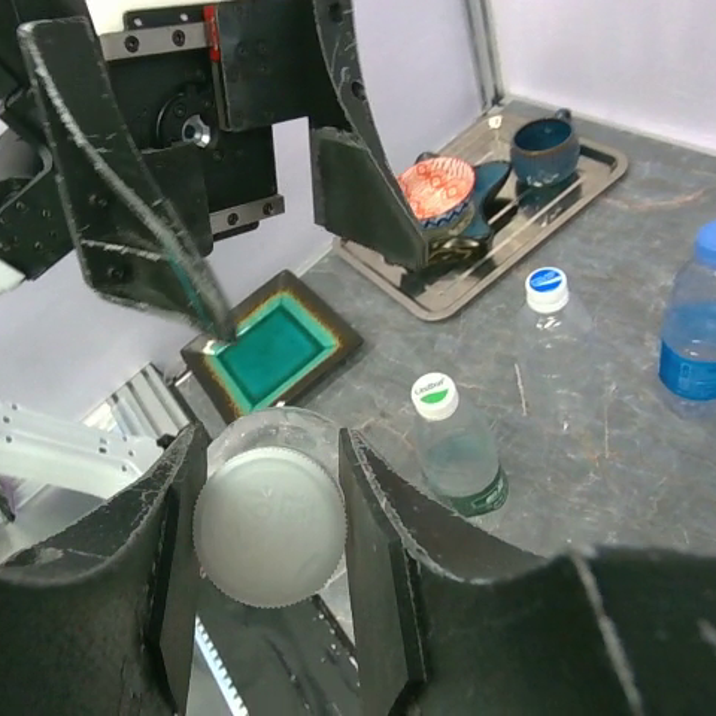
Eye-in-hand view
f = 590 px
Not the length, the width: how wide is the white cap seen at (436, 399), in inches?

Close to 1.3 inches.

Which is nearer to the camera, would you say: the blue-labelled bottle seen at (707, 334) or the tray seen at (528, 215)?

That's the blue-labelled bottle.

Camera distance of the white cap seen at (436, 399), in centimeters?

Looks like 41.6 centimeters.

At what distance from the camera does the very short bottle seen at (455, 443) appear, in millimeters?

Somewhere near 447 millimeters.

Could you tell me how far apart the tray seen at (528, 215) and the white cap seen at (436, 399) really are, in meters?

Somewhere around 0.474 meters.

